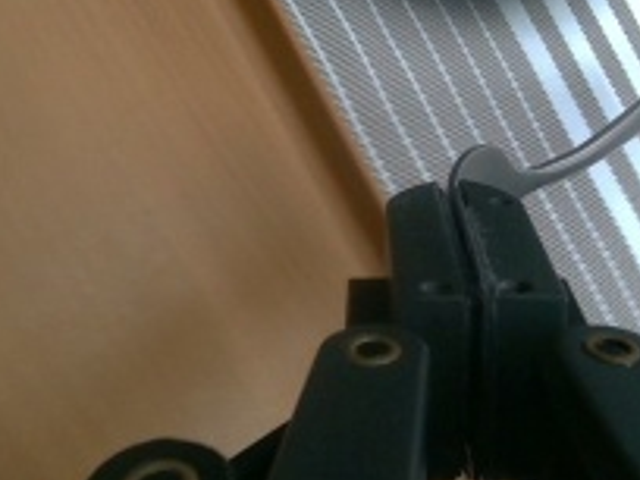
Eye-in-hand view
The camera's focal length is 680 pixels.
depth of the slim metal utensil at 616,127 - 22 centimeters
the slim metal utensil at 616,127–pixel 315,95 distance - 12 centimeters
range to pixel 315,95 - 17 centimeters
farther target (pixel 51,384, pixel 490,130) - Pixel 490,130
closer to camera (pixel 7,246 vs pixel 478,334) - Pixel 478,334
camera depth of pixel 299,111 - 17 centimeters
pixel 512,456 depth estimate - 8 centimeters
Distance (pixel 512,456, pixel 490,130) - 14 centimeters
